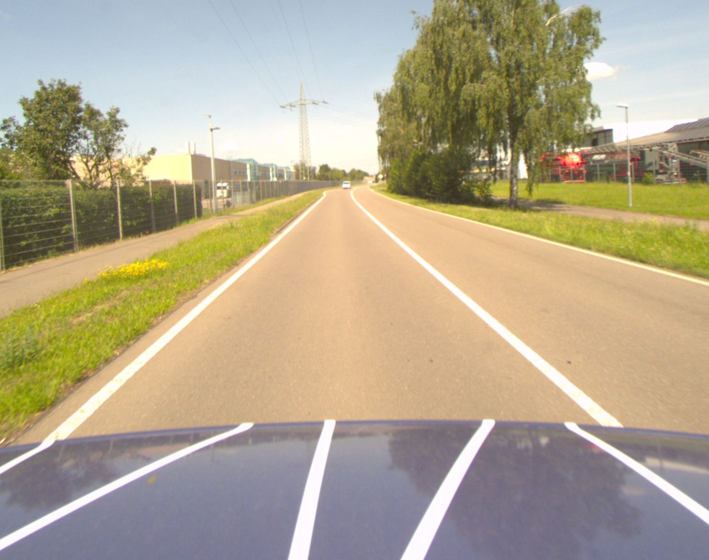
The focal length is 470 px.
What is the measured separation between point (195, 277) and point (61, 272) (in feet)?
12.0

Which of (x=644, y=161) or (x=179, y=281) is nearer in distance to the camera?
(x=179, y=281)

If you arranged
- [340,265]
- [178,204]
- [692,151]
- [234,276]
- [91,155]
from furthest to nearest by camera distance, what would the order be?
[692,151], [178,204], [91,155], [340,265], [234,276]

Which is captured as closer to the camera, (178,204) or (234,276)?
(234,276)

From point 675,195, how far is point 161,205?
26924 millimetres

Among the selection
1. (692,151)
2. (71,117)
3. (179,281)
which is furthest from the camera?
(692,151)

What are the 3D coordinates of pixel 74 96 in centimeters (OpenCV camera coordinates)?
(-950, -613, 1451)

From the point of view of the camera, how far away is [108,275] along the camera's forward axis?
9.48 metres

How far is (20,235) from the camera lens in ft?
35.4

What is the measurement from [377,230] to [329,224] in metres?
3.35

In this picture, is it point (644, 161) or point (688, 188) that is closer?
point (688, 188)

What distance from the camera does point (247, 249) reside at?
11268mm

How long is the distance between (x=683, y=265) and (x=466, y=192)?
23.6 meters

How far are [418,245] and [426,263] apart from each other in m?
2.53

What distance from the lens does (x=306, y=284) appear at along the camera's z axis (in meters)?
7.99

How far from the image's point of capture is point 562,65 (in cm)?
2070

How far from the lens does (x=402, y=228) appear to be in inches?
638

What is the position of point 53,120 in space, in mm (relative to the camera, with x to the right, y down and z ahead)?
(-9336, -4863, 13393)

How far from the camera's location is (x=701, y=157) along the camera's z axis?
33935 millimetres

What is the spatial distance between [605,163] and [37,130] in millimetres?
44946

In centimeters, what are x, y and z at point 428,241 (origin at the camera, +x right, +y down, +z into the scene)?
(197, -107, 1285)

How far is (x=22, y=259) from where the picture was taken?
11.0 meters

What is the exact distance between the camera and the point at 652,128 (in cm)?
5764
